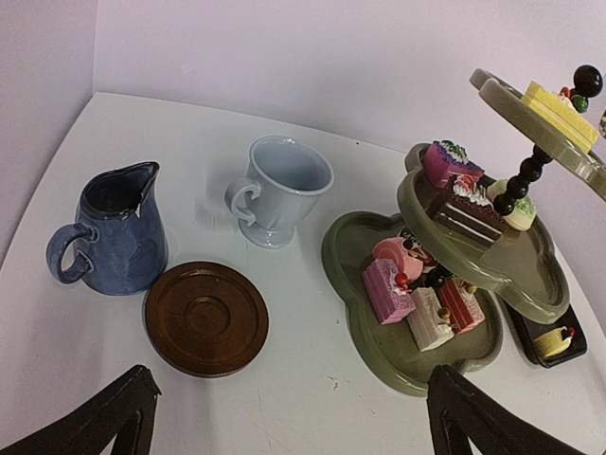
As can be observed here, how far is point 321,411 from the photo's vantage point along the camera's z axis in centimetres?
24.7

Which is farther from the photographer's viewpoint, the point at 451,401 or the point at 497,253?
the point at 497,253

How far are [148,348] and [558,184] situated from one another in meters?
1.057

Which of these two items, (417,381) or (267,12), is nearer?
(417,381)

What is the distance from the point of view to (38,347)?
0.192 m

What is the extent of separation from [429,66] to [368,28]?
144 millimetres

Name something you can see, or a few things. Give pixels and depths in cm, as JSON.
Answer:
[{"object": "pale mug", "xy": [279, 199], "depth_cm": 29.3}, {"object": "bare saucer", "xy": [206, 318], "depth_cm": 26.7}, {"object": "table", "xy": [284, 397], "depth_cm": 24.7}, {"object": "blue mug", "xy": [115, 232], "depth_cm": 21.6}]

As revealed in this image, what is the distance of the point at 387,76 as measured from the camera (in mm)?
524

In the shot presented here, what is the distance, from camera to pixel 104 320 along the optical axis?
23.4 centimetres

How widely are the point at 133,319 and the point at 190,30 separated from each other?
1.363 feet

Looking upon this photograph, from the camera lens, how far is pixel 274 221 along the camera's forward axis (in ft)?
1.060

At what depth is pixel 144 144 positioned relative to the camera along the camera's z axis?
39.7 cm

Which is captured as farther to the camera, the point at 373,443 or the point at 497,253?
the point at 497,253

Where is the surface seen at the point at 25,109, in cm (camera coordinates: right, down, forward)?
(-27.6, -11.5, 23.6)

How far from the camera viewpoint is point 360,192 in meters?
0.487

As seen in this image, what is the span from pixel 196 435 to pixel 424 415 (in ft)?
0.728

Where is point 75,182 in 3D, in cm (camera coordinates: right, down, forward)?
(-25.5, -4.6, 31.4)

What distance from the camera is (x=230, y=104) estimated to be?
1.739 feet
